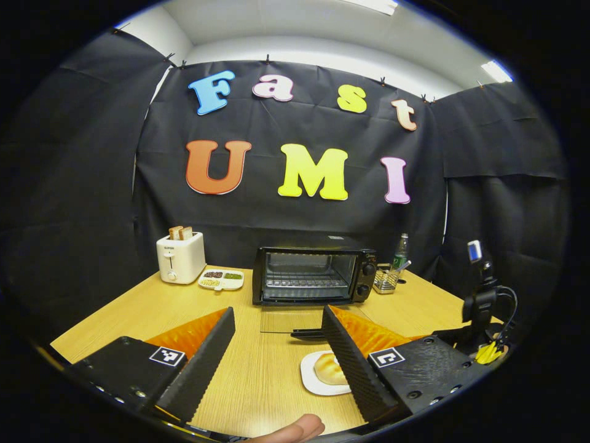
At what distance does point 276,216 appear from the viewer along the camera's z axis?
2.875 ft

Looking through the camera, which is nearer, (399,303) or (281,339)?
(281,339)

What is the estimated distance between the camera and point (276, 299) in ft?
1.555

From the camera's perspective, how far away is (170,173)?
0.723m

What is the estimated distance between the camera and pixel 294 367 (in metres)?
0.250

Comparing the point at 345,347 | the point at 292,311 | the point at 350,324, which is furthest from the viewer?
the point at 292,311

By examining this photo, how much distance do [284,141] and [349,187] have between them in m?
0.404

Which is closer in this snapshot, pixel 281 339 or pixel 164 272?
pixel 281 339

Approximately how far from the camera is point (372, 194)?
36.25 inches

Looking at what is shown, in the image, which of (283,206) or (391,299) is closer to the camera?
(391,299)

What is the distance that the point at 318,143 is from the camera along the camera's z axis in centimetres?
89.8

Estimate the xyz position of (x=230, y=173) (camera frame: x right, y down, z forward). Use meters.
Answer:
(-0.283, -0.246, 0.818)

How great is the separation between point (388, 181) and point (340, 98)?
0.610 m

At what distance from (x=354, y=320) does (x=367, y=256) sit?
398mm

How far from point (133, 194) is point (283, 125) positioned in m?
0.803

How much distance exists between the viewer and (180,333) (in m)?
0.085

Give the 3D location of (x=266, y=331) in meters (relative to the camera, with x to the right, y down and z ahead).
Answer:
(-0.059, 0.273, 0.363)

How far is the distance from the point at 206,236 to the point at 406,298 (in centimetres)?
83.6

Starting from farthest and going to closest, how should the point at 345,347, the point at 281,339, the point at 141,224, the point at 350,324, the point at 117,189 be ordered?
1. the point at 141,224
2. the point at 117,189
3. the point at 281,339
4. the point at 350,324
5. the point at 345,347

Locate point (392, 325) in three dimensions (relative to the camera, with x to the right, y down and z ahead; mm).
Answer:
(252, 294, 385)

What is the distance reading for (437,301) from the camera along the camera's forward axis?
475 mm

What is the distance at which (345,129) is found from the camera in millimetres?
915

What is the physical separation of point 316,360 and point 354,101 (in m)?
1.302
